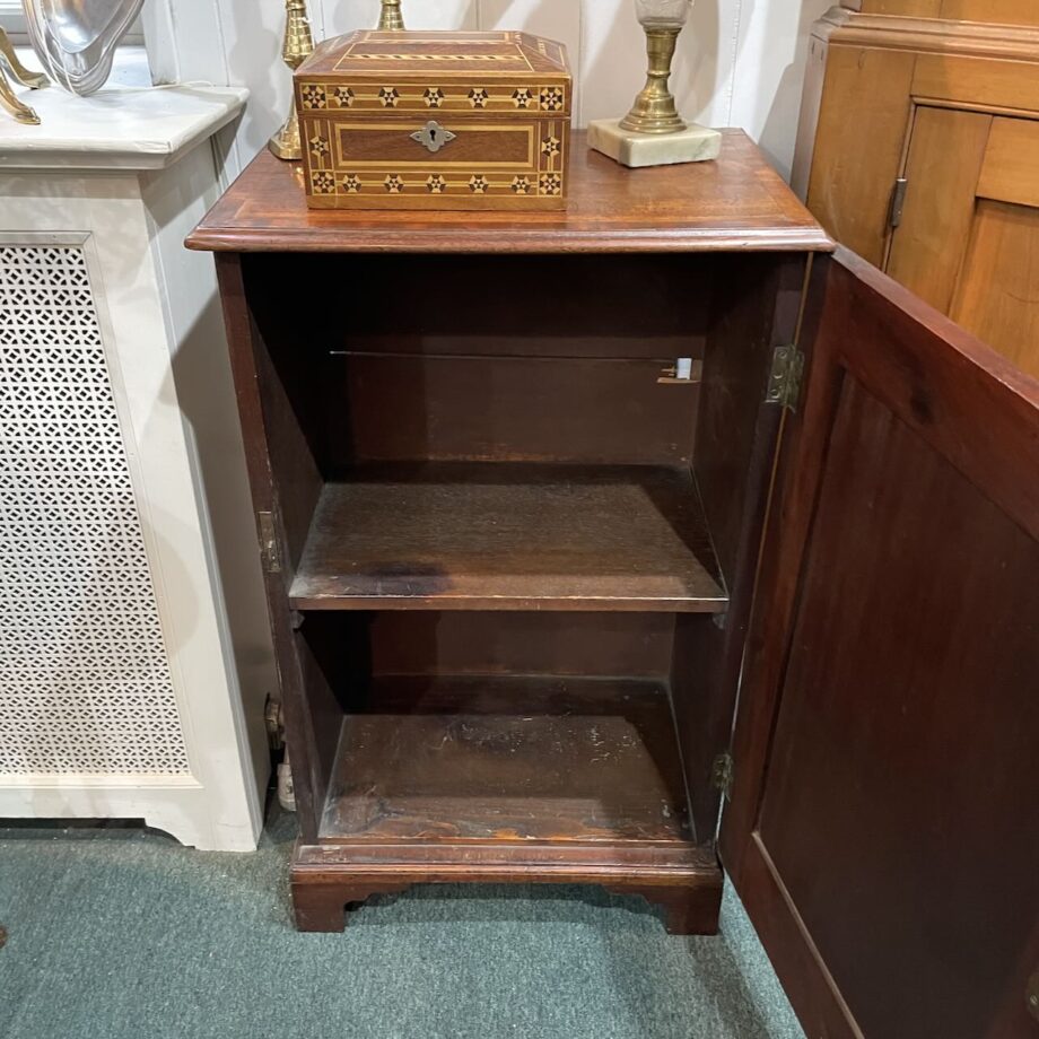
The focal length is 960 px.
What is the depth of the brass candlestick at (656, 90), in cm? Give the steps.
Edge pixels: (654, 28), (653, 134)
True span: about 11.9 cm
Span in the image = sqrt((654 - 653)^2 + (134 - 28)^2) = 106 px
Depth = focal length * true span / span in the image = 960 * 11.9 / 106 = 107.8 cm
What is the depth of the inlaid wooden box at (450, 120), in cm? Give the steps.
Edge pixels: (297, 120), (570, 120)
True span: about 26.1 cm
Span in the image = 570 - 297 = 273 px
Depth = focal length * true span / span in the image = 960 * 26.1 / 273 = 91.8 cm
